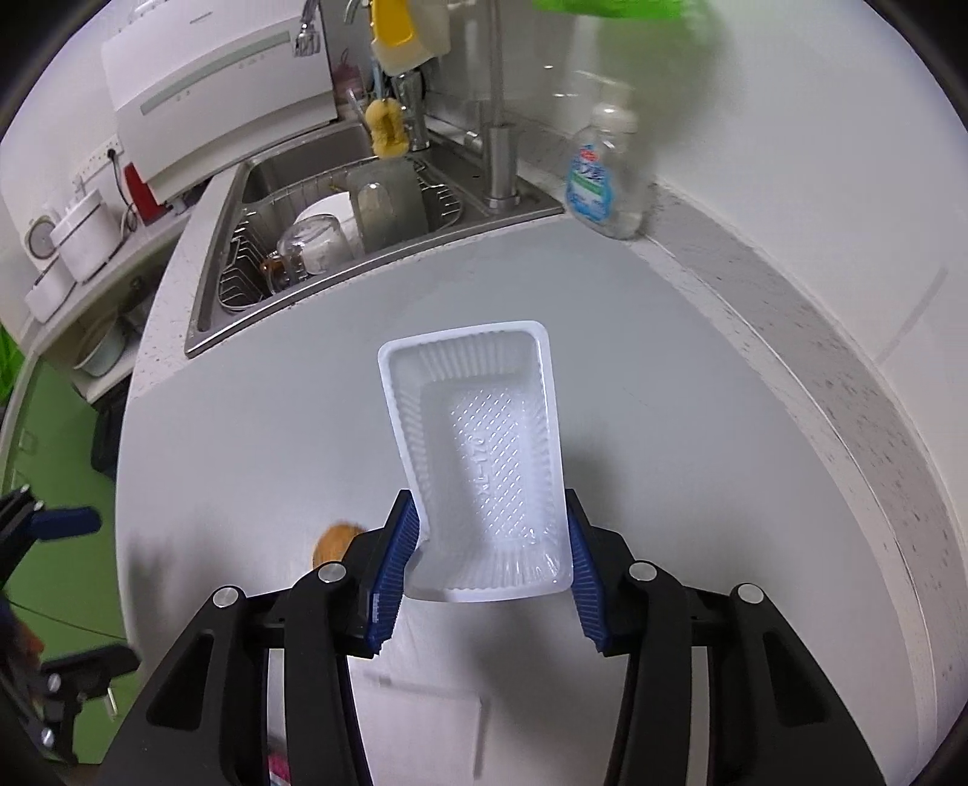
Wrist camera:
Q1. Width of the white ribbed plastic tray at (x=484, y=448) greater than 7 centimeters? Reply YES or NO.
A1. NO.

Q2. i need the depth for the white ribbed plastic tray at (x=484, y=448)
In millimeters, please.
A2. Close to 131 millimeters.

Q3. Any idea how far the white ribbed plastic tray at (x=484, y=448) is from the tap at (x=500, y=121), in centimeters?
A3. Roughly 32 centimeters in a straight line.

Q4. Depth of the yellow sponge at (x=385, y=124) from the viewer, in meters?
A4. The camera is 0.36 meters from the yellow sponge at (x=385, y=124).

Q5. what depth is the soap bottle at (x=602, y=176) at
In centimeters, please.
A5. About 26 centimeters from the camera.

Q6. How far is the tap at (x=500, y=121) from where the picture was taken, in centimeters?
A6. About 28 centimeters from the camera.

